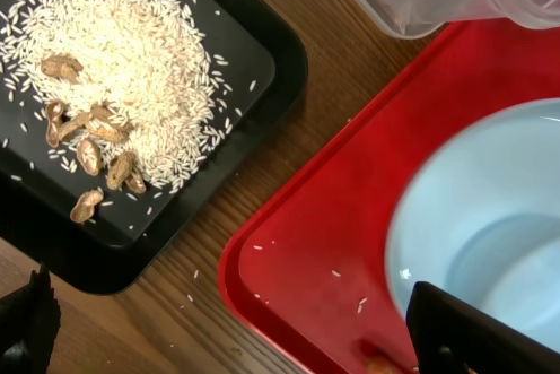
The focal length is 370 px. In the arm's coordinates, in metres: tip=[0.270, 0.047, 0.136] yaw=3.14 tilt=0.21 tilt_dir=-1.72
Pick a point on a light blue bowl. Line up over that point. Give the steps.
Light blue bowl: pixel (492, 231)
Where the gripper would land: (225, 183)
Error right in the image ≈ 0.185 m
Error up in the image ≈ -0.045 m
Image right, in the arm's axes = (cos(yaw), sin(yaw)) = (cos(3.14), sin(3.14)) = (-1.000, 0.002)
Image up, in the arm's axes = (-sin(yaw), cos(yaw)) = (-0.002, -1.000)
Move = error right × image right + error up × image up = 0.185 × (-1.000, 0.002) + (-0.045) × (-0.002, -1.000) = (-0.185, 0.045) m
Target = tip + move = (0.270, 0.047) + (-0.185, 0.045) = (0.085, 0.092) m
Distance to move = √((-0.185)² + 0.045²) = 0.190 m
Lined up already (within 0.02 m)? 0.190 ≥ 0.02, so no
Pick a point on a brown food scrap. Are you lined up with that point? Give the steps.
Brown food scrap: pixel (82, 211)
Where the gripper would land: (225, 183)
Error right in the image ≈ -0.093 m
Error up in the image ≈ -0.028 m
Image right, in the arm's axes = (cos(yaw), sin(yaw)) = (cos(3.14), sin(3.14)) = (-1.000, 0.002)
Image up, in the arm's axes = (-sin(yaw), cos(yaw)) = (-0.002, -1.000)
Move = error right × image right + error up × image up = -0.093 × (-1.000, 0.002) + (-0.028) × (-0.002, -1.000) = (0.093, 0.028) m
Target = tip + move = (0.270, 0.047) + (0.093, 0.028) = (0.363, 0.075) m
Distance to move = √(0.093² + 0.028²) = 0.097 m
Lined up (within 0.02 m)? 0.097 ≥ 0.02, so no
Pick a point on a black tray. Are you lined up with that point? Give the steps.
Black tray: pixel (98, 255)
Where the gripper would land: (225, 183)
Error right in the image ≈ -0.084 m
Error up in the image ≈ -0.058 m
Image right, in the arm's axes = (cos(yaw), sin(yaw)) = (cos(3.14), sin(3.14)) = (-1.000, 0.002)
Image up, in the arm's axes = (-sin(yaw), cos(yaw)) = (-0.002, -1.000)
Move = error right × image right + error up × image up = -0.084 × (-1.000, 0.002) + (-0.058) × (-0.002, -1.000) = (0.084, 0.058) m
Target = tip + move = (0.270, 0.047) + (0.084, 0.058) = (0.354, 0.105) m
Distance to move = √(0.084² + 0.058²) = 0.102 m
Lined up (within 0.02 m)? 0.102 ≥ 0.02, so no
